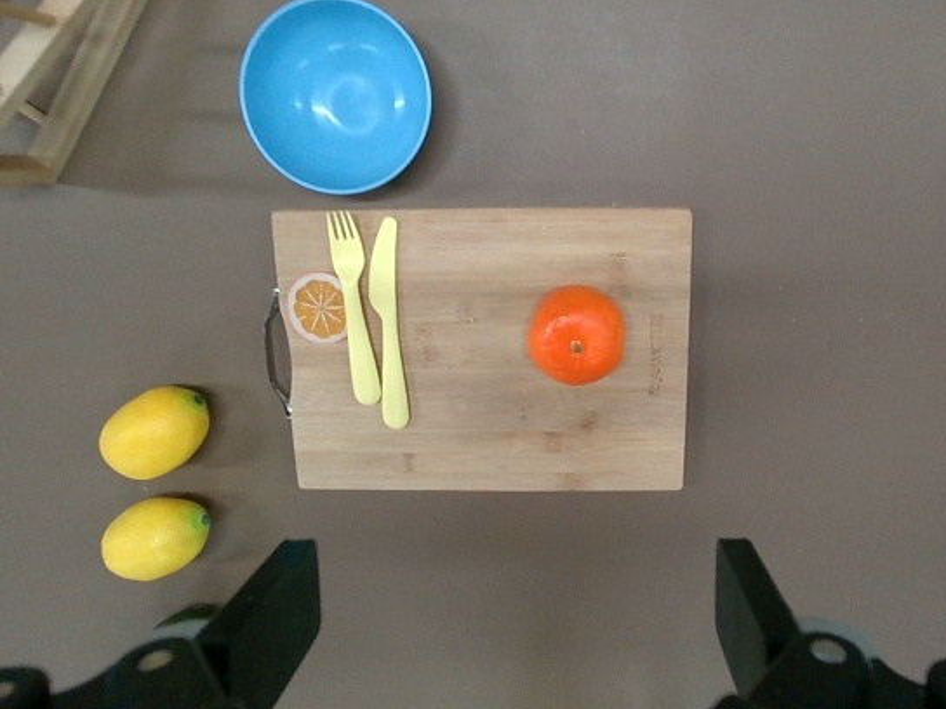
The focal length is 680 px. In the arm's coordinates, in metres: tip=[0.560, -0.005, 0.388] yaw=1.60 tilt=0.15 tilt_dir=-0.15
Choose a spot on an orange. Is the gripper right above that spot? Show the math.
Orange: at (578, 331)
Going straight down, the gripper lands at: (561, 266)
Gap right in the picture ≈ 0.013 m
Gap up in the picture ≈ -0.035 m
Picture right, in the arm's axes = (cos(yaw), sin(yaw)) = (cos(1.60), sin(1.60)) = (-0.029, 1.000)
Picture up, in the arm's axes = (-sin(yaw), cos(yaw)) = (-1.000, -0.029)
Move = gap right · picture right + gap up · picture up = 0.013 · (-0.029, 1.000) + (-0.035) · (-1.000, -0.029) = (0.035, 0.014) m
Goal = tip + move = (0.560, -0.005) + (0.035, 0.014) = (0.595, 0.009) m
Distance to move = √(0.035² + 0.014²) = 0.038 m
Lined up (within 0.02 m)? 0.038 ≥ 0.02, so no
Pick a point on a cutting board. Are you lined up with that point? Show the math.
Cutting board: at (496, 426)
Going straight down, the gripper lands at: (561, 266)
Gap right in the picture ≈ -0.056 m
Gap up in the picture ≈ -0.133 m
Picture right, in the arm's axes = (cos(yaw), sin(yaw)) = (cos(1.60), sin(1.60)) = (-0.029, 1.000)
Picture up, in the arm's axes = (-sin(yaw), cos(yaw)) = (-1.000, -0.029)
Move = gap right · picture right + gap up · picture up = -0.056 · (-0.029, 1.000) + (-0.133) · (-1.000, -0.029) = (0.135, -0.052) m
Goal = tip + move = (0.560, -0.005) + (0.135, -0.052) = (0.695, -0.057) m
Distance to move = √(0.135² + (-0.052)²) = 0.145 m
Lined up (within 0.02 m)? 0.145 ≥ 0.02, so no
